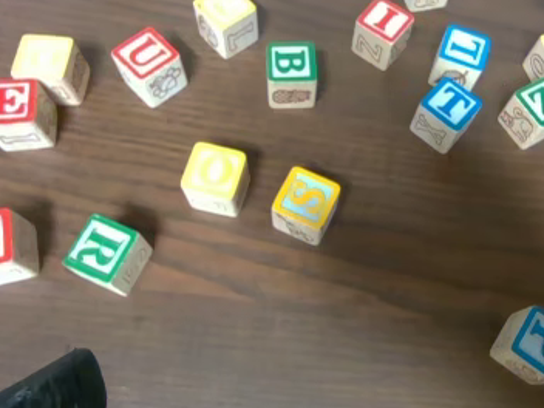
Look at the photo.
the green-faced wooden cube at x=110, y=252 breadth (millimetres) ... 35
